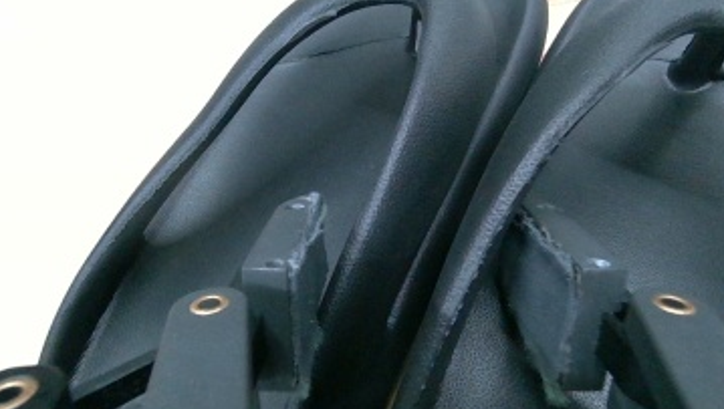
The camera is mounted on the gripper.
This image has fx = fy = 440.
Estimate how far from the lens the point at (234, 321) is.
From the lens, the point at (234, 321) is about 6.5 centimetres away.

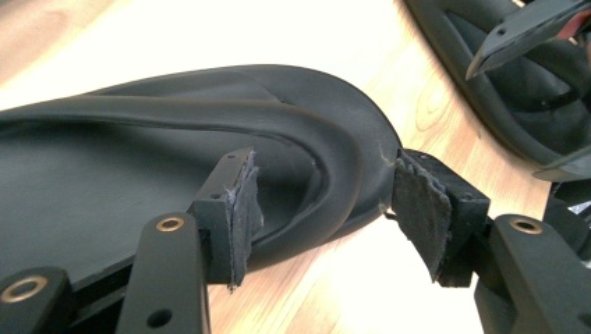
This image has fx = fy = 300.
Estimate how far from the lens the point at (112, 174) is.
From the lens, the point at (112, 174) is about 14.8 centimetres away.

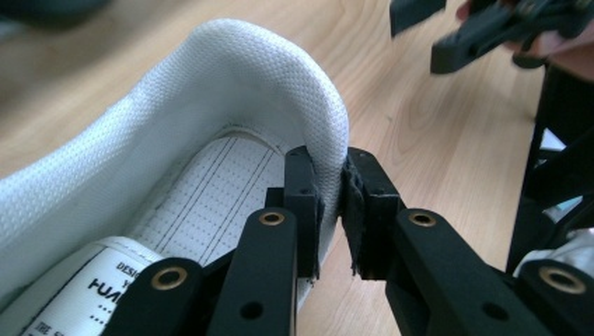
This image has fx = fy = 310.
Estimate how far from the lens the point at (146, 178) is.
From the lens, the point at (146, 178) is about 14.3 centimetres away.

